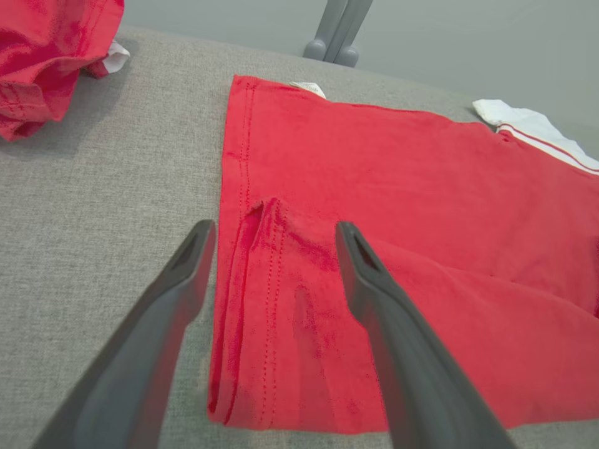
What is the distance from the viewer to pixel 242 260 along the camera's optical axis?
15.7 cm

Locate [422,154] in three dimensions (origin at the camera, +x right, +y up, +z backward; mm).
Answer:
(100, 58, -258)

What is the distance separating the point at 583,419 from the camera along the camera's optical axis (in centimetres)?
18.1

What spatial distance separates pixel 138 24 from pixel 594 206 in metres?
0.670

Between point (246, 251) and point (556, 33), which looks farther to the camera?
point (556, 33)

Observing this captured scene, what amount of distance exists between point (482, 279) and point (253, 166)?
0.158 meters

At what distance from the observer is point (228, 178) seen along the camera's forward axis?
7.11 inches

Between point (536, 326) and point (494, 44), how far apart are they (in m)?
0.630

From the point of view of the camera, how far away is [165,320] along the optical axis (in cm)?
6.9

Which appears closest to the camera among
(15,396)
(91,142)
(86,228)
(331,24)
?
(15,396)

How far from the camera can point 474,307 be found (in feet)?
0.602

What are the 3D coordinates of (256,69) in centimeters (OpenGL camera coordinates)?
(-3.8, 13.7, -26.1)

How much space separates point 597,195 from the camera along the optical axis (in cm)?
31.8

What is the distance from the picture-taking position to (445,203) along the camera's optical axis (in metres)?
0.237

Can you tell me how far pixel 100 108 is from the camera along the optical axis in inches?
7.19

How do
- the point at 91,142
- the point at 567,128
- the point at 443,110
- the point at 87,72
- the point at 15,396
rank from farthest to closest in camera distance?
the point at 567,128
the point at 443,110
the point at 87,72
the point at 91,142
the point at 15,396

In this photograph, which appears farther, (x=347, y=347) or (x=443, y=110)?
(x=443, y=110)

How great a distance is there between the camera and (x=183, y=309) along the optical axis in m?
0.076

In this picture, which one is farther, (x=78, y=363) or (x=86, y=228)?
(x=86, y=228)

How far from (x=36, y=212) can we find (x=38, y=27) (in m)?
0.093

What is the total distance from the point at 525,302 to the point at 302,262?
0.143m

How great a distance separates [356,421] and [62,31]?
24.6 cm

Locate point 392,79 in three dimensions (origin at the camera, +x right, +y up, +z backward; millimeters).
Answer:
(99, 155, -329)
